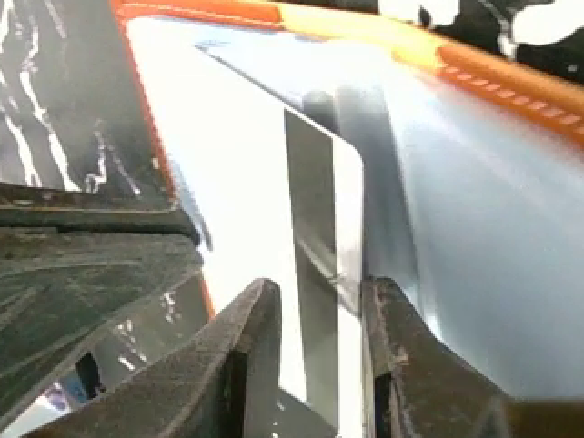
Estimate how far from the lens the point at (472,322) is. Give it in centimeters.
13.5 cm
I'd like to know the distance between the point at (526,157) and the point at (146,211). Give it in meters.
0.098 m
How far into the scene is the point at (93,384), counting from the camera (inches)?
16.0 in
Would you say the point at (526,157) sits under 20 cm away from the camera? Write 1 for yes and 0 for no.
1
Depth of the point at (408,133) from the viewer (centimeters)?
12.8 cm
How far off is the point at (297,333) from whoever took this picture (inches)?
7.0 in
